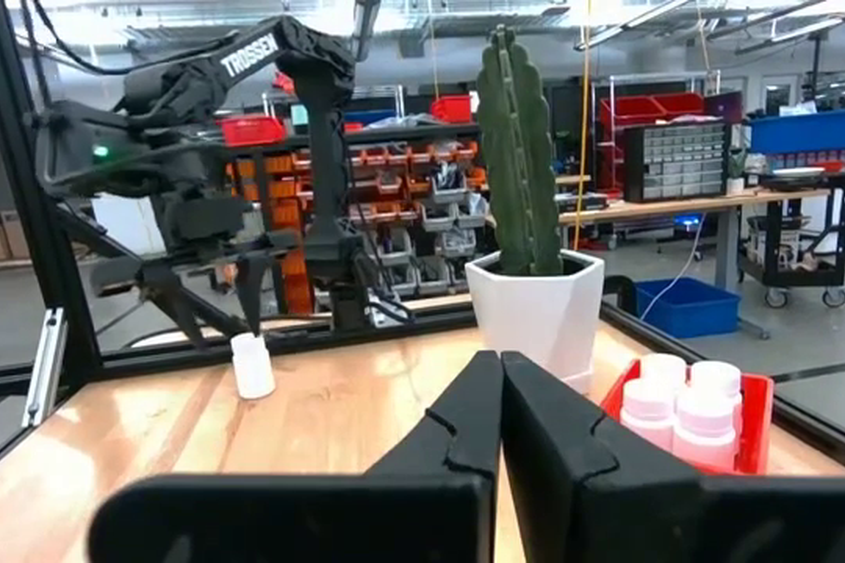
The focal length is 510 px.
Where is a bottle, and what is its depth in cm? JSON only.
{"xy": [648, 399], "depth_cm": 36.2}
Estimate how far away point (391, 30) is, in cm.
475.6
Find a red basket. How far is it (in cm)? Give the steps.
Position in the image: (248, 130)
Edge pixels: (223, 132), (284, 127)
Size in the image = √((284 - 223)² + (132 - 127)²) = 61 px
Physical size ≈ 30.8 cm
Depth = focal length × physical size / size in the image = 510 × 30.8 / 61 = 257.5 cm
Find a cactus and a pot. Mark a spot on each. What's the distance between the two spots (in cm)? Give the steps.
Cactus: at (512, 102), depth ≈ 46.7 cm
Pot: at (535, 311), depth ≈ 48.5 cm
Difference across the image ≈ 19.5 cm
Depth difference = 48.5 - 46.7 = 1.8 cm
Straight-line distance = √(difference across the image² + depth difference²) = √(19.5² + 1.8²) = 19.6 cm
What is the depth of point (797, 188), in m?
2.623
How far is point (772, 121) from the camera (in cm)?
271.5
